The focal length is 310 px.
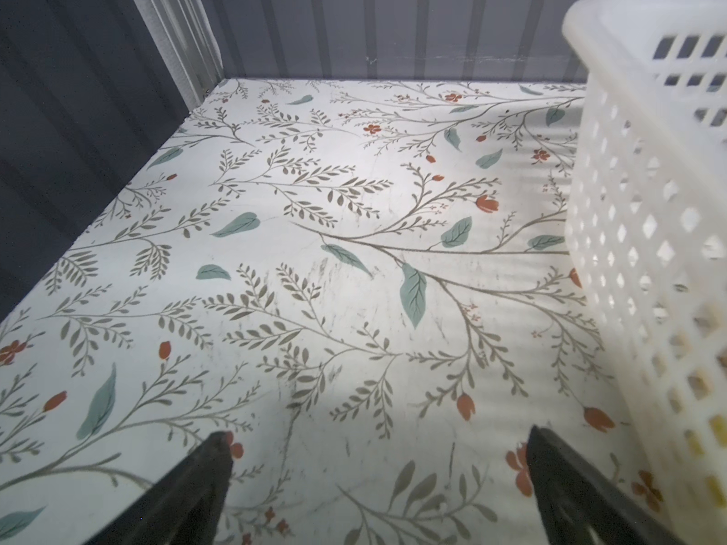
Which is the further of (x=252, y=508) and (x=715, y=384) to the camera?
(x=252, y=508)

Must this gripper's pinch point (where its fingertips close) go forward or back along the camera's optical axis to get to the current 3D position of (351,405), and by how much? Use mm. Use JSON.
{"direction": "forward", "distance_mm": 47}

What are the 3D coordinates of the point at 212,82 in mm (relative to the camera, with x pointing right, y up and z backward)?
(-187, 221, -391)

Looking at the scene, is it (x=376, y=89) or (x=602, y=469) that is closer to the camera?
(x=602, y=469)

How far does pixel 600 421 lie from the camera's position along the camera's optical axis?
0.127 meters

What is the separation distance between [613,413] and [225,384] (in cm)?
17.8

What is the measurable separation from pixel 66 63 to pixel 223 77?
0.171m

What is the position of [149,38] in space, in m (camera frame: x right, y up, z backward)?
(-0.220, 0.226, -0.328)

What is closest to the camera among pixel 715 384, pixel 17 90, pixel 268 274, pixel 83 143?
pixel 715 384

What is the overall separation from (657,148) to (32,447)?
0.864 ft

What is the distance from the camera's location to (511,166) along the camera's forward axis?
22.9 centimetres

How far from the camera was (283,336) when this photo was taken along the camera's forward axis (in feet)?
0.542

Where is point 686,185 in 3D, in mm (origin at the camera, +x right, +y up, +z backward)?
(83, 21, -74)

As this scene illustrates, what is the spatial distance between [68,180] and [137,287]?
0.485 feet

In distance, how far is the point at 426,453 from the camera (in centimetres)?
12.7

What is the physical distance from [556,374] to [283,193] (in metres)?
0.205

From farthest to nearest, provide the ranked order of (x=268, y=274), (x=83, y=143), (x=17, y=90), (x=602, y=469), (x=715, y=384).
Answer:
(x=83, y=143), (x=17, y=90), (x=268, y=274), (x=602, y=469), (x=715, y=384)

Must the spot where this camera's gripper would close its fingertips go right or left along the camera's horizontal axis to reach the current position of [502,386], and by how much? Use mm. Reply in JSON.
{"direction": "right", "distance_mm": 61}

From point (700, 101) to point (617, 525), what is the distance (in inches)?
7.30

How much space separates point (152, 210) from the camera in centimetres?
23.7

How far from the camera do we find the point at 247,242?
0.682ft

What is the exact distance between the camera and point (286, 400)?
146 millimetres

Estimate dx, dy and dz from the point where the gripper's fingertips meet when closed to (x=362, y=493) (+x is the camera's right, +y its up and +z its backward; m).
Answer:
(-0.004, -0.031, -0.028)

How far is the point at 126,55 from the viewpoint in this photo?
0.307 m

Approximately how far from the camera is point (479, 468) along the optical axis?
0.399ft

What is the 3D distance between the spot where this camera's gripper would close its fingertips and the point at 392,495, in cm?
4.1

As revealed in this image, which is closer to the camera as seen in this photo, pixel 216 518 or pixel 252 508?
pixel 216 518
